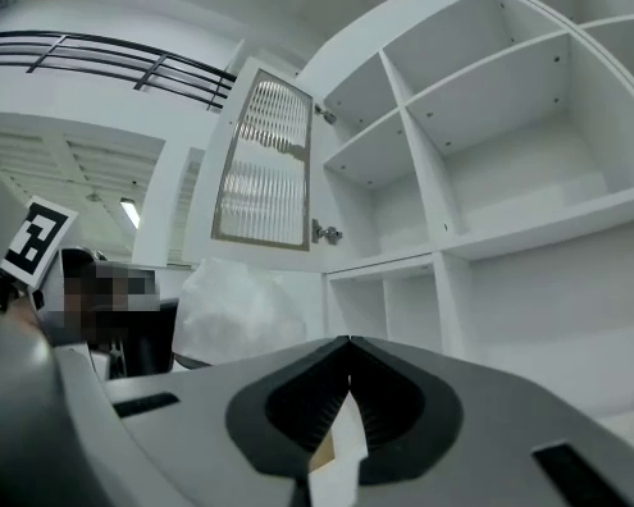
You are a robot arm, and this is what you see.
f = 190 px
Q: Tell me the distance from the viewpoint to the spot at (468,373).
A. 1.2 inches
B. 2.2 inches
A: B.
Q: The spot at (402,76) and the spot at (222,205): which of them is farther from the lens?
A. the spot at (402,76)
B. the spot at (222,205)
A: A.
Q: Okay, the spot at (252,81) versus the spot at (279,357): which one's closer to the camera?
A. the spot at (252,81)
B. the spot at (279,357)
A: B.
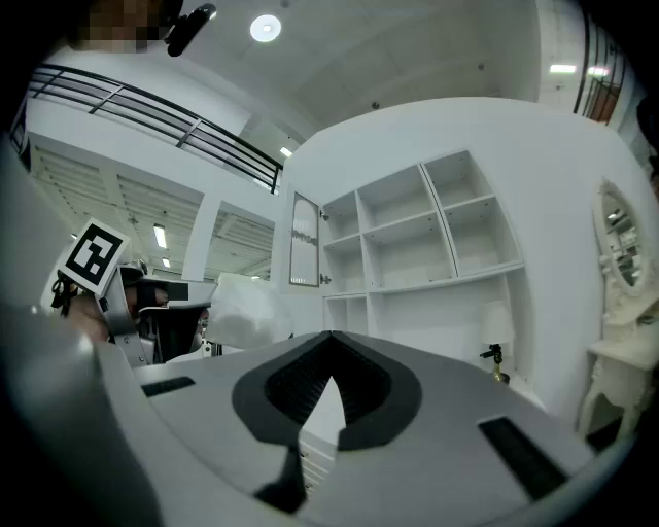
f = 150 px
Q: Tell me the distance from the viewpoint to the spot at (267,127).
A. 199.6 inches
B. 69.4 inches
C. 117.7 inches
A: C.
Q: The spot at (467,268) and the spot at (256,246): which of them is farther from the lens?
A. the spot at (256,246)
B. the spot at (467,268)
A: A.
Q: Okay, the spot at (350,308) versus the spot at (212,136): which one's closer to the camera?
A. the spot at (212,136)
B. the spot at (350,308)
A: B.
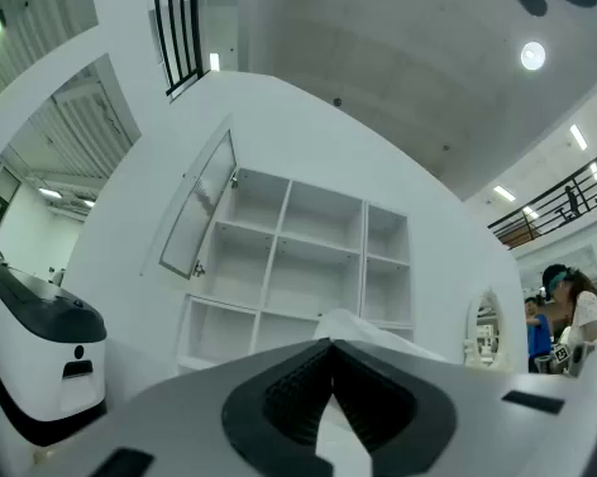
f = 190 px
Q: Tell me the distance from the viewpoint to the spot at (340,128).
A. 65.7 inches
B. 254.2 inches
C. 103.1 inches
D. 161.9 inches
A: A.
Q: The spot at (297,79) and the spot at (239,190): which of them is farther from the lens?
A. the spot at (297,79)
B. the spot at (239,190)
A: A.
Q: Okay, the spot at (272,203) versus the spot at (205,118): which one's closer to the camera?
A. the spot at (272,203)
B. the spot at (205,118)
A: A.
